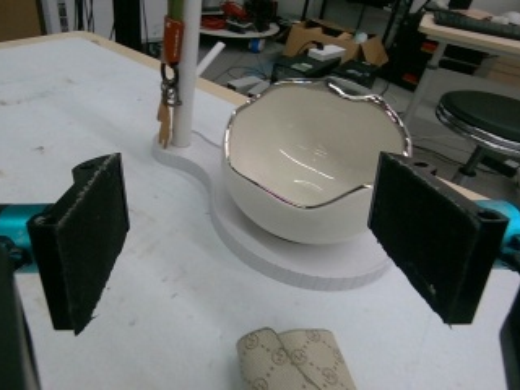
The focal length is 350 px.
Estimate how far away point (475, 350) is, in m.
0.23
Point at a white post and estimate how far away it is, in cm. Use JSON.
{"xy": [184, 65], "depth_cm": 31.4}
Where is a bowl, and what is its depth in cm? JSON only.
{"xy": [307, 134], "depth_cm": 30.6}
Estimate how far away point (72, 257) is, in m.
0.08
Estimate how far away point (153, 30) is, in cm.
241.8
